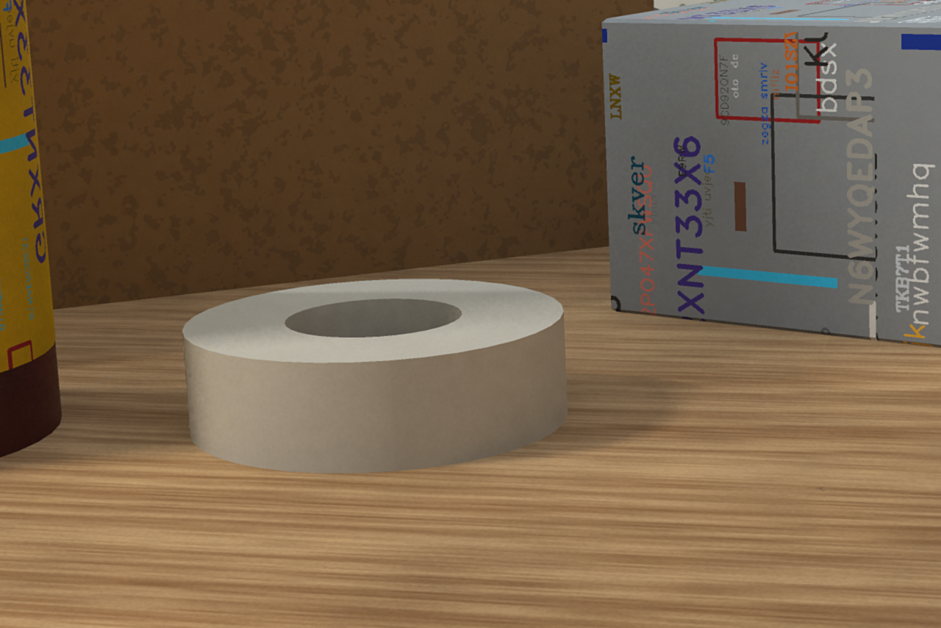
For my depth test, please say which of pixel (14, 429) and pixel (721, 151) is the farther object.
Pixel (721, 151)

What's the z-distance of pixel (34, 262) from the camera? Roughly is fine.
About 39 centimetres

Please tell me the depth of pixel (924, 324) as seen from the camera. Roughly is fine.
About 43 centimetres

Which one is deeper in the image, pixel (857, 526) or pixel (232, 111)?
Pixel (232, 111)

how far pixel (857, 526) from pixel (677, 282)
Roughly is fine.
About 15 centimetres

Depth of pixel (677, 282) from the viewer? Roughly is fine.
About 46 centimetres

Calculate the distance from pixel (232, 111) to pixel (924, 324). Roughly is fine.
About 17 centimetres

